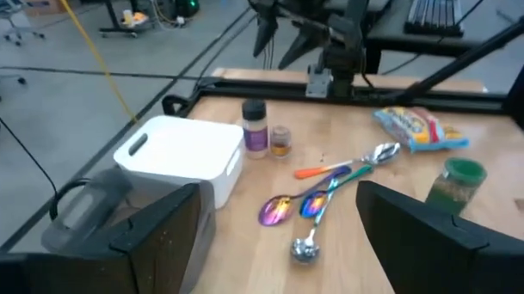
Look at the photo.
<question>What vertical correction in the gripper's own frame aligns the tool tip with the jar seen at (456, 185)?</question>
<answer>113 millimetres down</answer>
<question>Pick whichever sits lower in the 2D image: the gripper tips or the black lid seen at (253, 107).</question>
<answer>the gripper tips</answer>
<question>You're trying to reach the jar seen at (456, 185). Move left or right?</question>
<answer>right</answer>
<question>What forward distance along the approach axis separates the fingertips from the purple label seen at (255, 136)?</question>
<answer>about 391 millimetres</answer>
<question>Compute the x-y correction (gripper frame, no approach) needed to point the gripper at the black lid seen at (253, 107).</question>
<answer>7 millimetres left; 56 millimetres down</answer>
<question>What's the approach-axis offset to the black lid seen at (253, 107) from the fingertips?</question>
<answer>about 385 millimetres</answer>
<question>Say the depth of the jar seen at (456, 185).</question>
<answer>about 345 millimetres</answer>
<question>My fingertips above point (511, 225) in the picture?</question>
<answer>yes</answer>
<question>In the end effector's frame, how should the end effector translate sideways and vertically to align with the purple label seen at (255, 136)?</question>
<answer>4 millimetres left; 110 millimetres down</answer>
